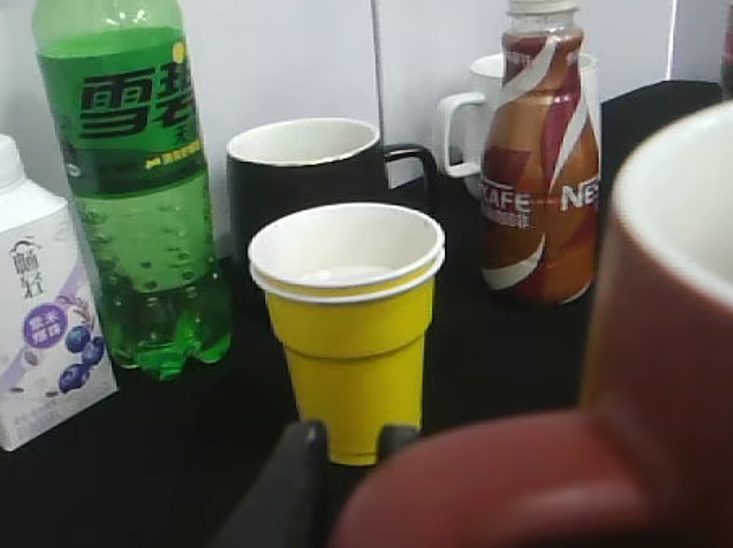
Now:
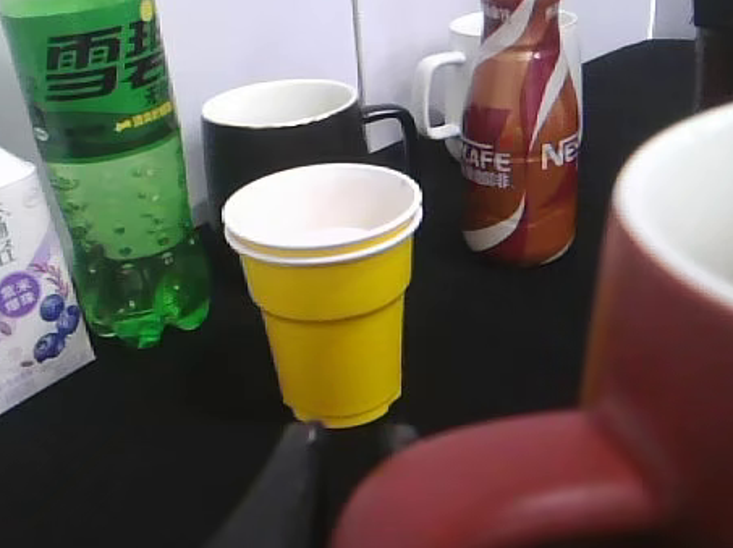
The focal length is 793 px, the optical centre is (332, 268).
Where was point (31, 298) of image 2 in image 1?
[58, 329]
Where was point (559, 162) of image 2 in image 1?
[578, 204]
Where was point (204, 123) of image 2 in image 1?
[229, 160]
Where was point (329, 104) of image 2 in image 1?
[352, 143]
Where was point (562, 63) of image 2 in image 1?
[582, 106]
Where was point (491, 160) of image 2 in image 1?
[511, 201]
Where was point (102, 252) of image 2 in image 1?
[129, 285]
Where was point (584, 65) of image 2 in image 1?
[603, 105]
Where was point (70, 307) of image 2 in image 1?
[95, 339]
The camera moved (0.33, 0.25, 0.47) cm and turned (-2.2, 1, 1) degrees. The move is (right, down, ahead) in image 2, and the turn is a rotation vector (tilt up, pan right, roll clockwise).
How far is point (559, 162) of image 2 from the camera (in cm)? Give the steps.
Match in image 1: (578, 204)
Lens distortion: small
Corrected for the turn = (578, 204) rotated by (2.2, -1, -1) degrees = (562, 169)
Disparity in y = 169 − 162 = 7 px, too small to triangulate
Depth ≈ 37.3 cm
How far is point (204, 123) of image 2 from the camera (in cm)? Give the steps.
Match in image 1: (229, 160)
Lens distortion: small
Corrected for the turn = (229, 160) rotated by (2.2, -1, -1) degrees = (212, 130)
Disparity in x = 212 − 204 = 8 px, too small to triangulate
Depth ≈ 38.3 cm
